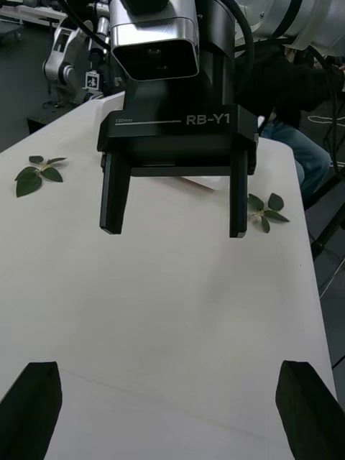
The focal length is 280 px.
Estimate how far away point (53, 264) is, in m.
0.446
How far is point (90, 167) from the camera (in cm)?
67.2
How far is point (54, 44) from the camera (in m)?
1.829
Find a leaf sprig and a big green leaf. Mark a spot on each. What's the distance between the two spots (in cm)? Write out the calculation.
Leaf sprig: at (274, 203), depth ≈ 65.3 cm
Big green leaf: at (54, 175), depth ≈ 62.1 cm
Offset in the image plane ≈ 50.3 cm
Depth offset = 65.3 − 62.1 = 3.2 cm
Distance = √(offset in the image plane² + depth offset²) = √(50.3² + 3.2²) = 50.4 cm
